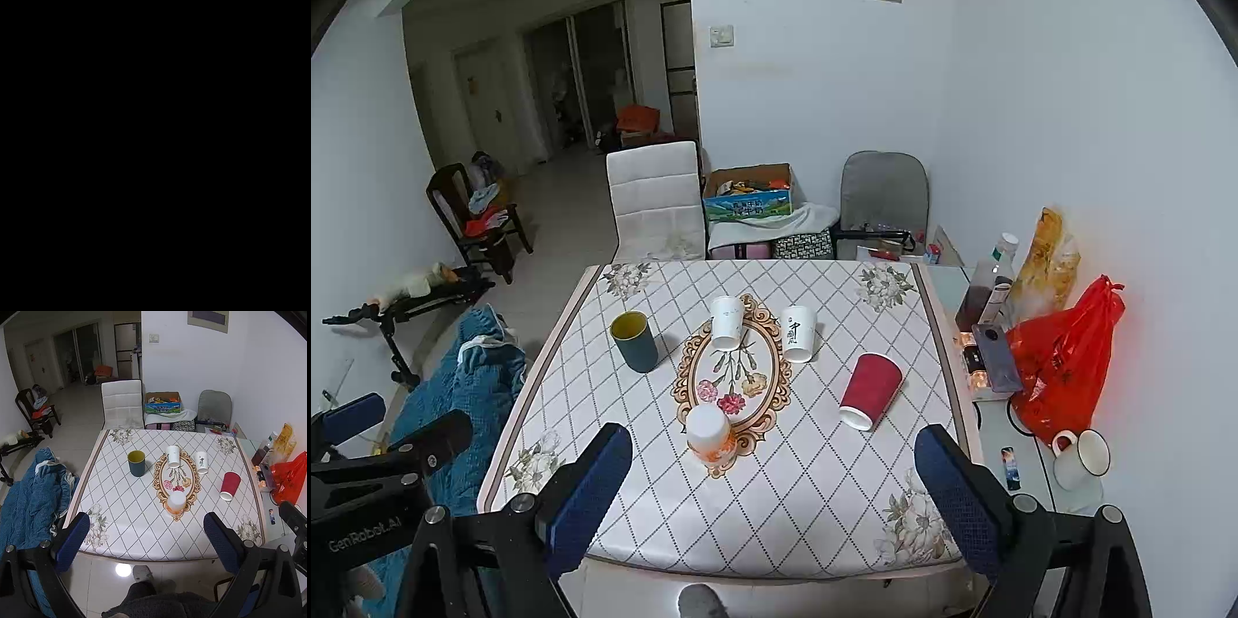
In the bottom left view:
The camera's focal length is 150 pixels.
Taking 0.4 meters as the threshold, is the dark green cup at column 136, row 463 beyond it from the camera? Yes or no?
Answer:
yes
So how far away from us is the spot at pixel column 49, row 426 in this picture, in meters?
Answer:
About 1.942 meters.
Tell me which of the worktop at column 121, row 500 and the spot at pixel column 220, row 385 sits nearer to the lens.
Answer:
The nearer one is the worktop at column 121, row 500.
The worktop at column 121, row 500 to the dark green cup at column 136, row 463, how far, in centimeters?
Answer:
About 16.1 centimeters, straight-line.
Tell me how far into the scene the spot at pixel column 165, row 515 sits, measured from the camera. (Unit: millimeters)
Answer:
532 millimeters, roughly.
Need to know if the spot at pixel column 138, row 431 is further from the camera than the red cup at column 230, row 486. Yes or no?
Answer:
yes
